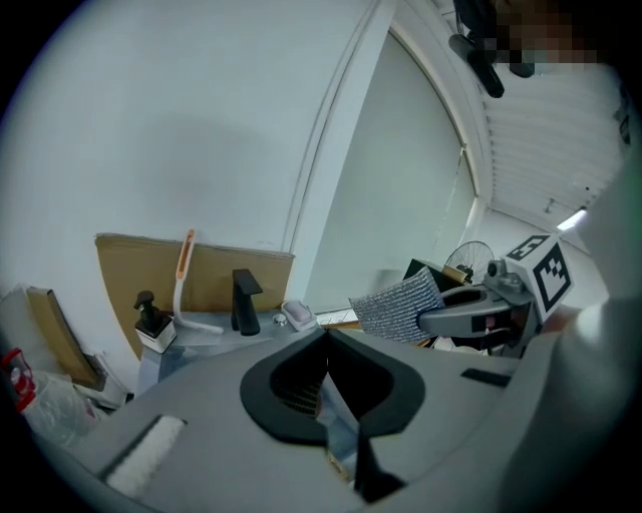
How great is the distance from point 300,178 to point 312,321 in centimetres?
45.3

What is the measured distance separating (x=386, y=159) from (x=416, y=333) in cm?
93.9

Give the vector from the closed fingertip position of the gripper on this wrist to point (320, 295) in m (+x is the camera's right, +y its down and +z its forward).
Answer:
(-0.017, 0.182, 0.796)

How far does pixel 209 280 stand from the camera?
1.215 feet

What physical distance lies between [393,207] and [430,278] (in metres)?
0.944

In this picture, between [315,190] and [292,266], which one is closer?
[315,190]

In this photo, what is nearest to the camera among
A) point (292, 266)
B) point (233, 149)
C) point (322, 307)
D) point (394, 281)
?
point (233, 149)

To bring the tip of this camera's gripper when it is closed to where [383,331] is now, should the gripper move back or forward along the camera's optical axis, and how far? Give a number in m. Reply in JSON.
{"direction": "forward", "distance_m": 0.078}

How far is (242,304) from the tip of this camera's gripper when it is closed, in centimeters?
29.7

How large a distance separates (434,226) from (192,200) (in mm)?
1958

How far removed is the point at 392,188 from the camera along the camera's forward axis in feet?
2.888

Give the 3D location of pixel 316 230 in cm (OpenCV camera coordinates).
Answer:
(-1.8, -8.5, 49.8)

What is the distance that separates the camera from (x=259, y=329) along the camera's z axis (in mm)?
280

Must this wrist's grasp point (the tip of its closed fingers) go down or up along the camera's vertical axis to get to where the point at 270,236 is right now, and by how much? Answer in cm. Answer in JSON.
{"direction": "up", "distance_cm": 11.4}

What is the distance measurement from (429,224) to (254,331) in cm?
171.2

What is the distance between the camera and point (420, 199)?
1.104 meters

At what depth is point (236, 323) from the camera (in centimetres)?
36.2

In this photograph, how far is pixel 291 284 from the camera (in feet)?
1.732

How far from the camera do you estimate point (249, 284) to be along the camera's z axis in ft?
1.044

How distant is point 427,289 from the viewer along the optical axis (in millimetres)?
153

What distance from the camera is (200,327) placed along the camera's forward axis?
0.308 metres

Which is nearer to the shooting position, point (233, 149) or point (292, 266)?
point (233, 149)

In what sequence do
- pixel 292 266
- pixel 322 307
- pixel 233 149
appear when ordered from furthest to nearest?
pixel 322 307
pixel 292 266
pixel 233 149

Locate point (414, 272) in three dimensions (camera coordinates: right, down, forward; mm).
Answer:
(650, 109, 963)

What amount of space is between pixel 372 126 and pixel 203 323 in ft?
3.608

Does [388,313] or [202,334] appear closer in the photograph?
[388,313]

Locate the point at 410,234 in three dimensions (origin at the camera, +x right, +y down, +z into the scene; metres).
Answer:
(0.773, -0.189, 1.203)
